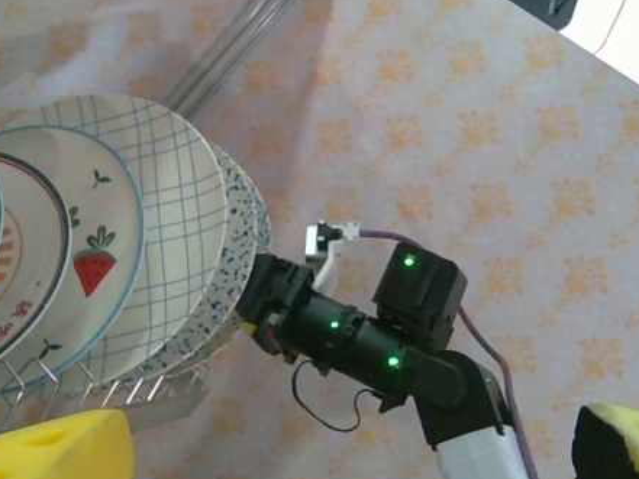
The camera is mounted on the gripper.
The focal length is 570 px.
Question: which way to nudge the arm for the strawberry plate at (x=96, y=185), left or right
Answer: Left, that's it.

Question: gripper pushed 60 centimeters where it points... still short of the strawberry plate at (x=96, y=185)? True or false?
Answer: false

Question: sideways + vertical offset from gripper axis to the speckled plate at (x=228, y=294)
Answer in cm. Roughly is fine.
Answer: In the gripper's own frame, pointing the fingers straight at the speckled plate at (x=228, y=294) calls for a shift of 10 centimeters left and 19 centimeters down.

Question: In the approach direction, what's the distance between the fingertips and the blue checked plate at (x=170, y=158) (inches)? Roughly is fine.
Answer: About 15 inches.

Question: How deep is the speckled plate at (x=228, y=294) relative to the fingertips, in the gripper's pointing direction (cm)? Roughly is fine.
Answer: Looks like 33 centimeters.

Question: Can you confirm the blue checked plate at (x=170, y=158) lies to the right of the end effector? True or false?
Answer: false

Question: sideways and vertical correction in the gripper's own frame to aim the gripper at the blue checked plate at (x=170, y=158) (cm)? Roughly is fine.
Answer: It's 15 centimeters left and 8 centimeters down in the gripper's frame.

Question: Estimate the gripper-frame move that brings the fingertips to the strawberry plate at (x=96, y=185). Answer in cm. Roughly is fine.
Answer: In the end effector's own frame, reaching the strawberry plate at (x=96, y=185) takes a move of 20 centimeters left, 9 centimeters down and 33 centimeters forward.

